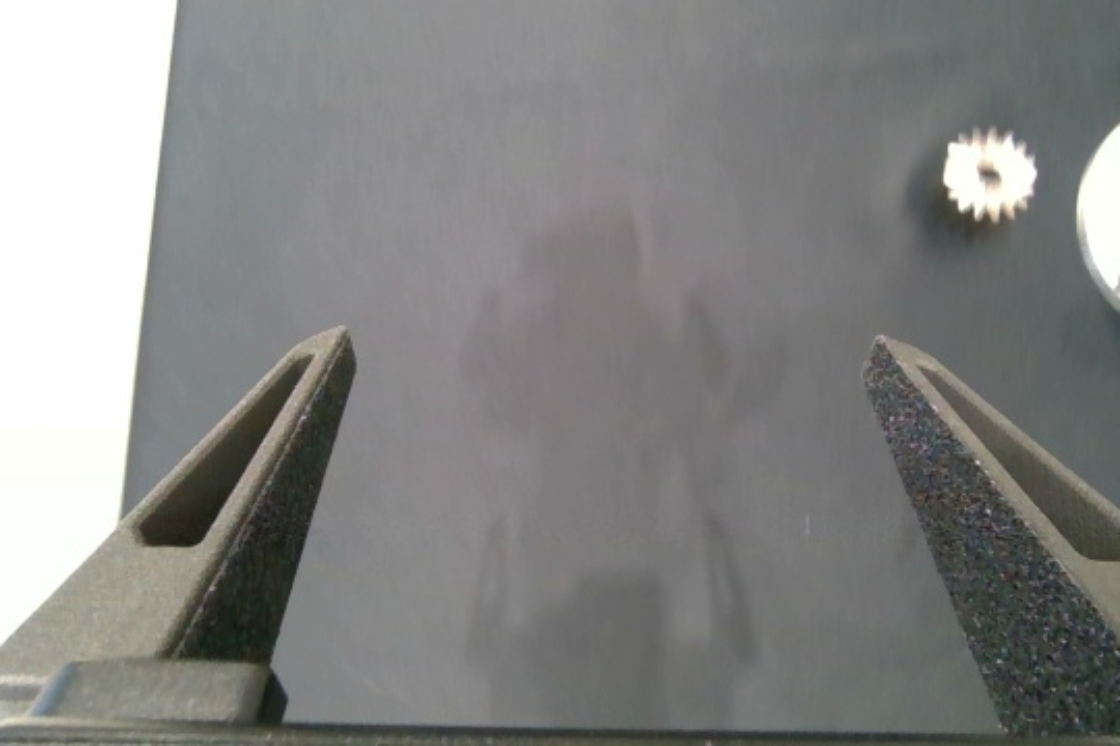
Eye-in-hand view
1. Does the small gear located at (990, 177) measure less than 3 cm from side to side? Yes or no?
no
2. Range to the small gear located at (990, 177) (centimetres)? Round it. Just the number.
33
